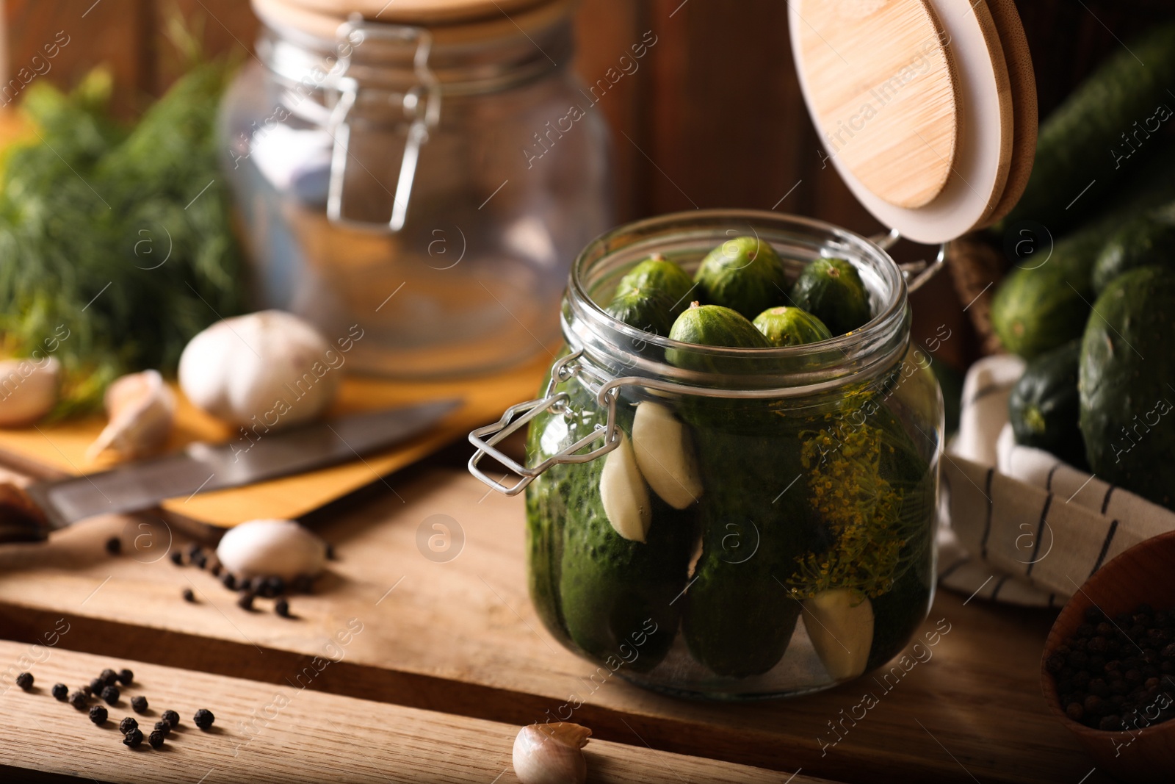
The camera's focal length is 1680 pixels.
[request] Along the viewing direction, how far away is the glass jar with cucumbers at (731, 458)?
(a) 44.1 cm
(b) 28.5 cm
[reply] a
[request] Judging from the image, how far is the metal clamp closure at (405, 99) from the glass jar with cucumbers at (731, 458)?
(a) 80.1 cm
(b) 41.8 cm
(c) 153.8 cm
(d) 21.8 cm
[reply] d
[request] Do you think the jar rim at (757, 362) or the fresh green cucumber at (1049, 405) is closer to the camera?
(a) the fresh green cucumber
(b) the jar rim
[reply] b
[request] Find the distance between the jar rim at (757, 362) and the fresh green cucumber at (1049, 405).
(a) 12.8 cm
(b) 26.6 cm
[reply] a
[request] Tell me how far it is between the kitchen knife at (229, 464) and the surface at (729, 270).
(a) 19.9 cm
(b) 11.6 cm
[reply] a
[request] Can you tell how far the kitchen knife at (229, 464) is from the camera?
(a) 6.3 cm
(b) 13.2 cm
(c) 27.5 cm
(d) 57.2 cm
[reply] d
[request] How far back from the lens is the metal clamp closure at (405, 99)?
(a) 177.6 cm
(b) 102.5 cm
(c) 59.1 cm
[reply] c
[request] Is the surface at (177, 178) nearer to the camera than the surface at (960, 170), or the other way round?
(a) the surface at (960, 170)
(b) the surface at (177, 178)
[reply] a
